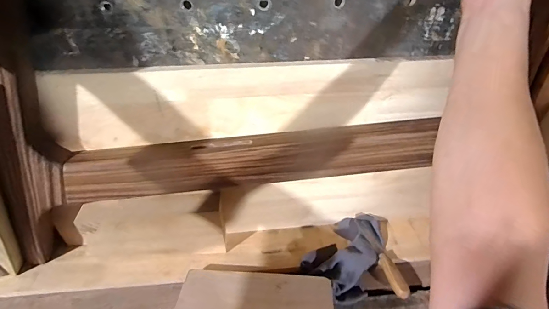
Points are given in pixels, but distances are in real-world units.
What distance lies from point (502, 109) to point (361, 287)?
0.413 metres

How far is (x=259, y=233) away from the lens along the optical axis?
64.9 centimetres

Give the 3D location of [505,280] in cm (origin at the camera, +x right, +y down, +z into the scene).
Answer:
(17.4, 9.5, 23.5)

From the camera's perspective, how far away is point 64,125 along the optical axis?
47.2 cm

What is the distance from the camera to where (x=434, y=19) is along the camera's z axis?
44.5 centimetres

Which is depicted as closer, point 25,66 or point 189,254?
point 25,66

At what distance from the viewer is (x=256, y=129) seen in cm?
50.7

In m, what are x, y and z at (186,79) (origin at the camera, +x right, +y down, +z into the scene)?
(-0.124, -0.106, 0.440)

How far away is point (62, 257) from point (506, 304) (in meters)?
0.717

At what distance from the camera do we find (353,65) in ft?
1.491

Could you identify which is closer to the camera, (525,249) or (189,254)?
(525,249)

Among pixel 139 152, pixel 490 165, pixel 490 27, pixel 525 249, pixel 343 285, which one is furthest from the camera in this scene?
pixel 343 285

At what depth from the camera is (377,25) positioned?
17.30 inches

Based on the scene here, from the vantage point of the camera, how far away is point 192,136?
0.493m

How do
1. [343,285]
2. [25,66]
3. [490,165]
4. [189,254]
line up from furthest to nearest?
[189,254]
[343,285]
[25,66]
[490,165]

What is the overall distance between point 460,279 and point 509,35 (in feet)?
0.802

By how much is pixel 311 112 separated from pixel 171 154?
22.8cm

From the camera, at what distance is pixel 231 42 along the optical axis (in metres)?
0.435

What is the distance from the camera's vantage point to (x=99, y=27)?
41.0cm

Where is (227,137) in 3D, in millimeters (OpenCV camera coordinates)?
(-76, -28, 506)

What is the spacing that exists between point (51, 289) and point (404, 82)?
2.345ft

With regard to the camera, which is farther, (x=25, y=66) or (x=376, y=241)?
(x=376, y=241)

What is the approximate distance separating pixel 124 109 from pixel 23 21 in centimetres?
14.9
